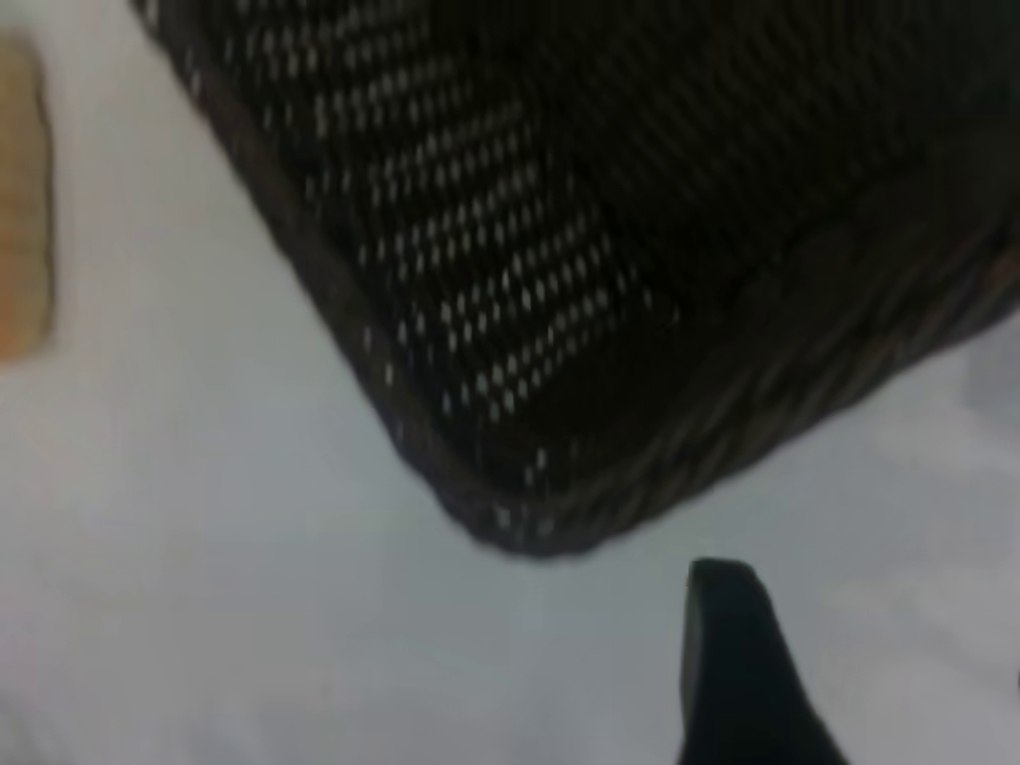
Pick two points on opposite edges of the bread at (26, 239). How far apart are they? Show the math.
Actual size ~ 14.6 cm
Opposite edges: (26, 42), (26, 353)
Apparent size = 353 - 42 = 311 px
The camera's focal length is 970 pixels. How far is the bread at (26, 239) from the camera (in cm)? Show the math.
Distance from the camera = focal length * actual size / apparent size = 970 * 14.6 / 311 = 45.5 cm
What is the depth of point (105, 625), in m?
0.502
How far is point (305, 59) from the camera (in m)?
0.264
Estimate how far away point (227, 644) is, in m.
0.449
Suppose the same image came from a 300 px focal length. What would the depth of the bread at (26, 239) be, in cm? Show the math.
Distance from the camera = focal length * actual size / apparent size = 300 * 14.6 / 311 = 14.1 cm
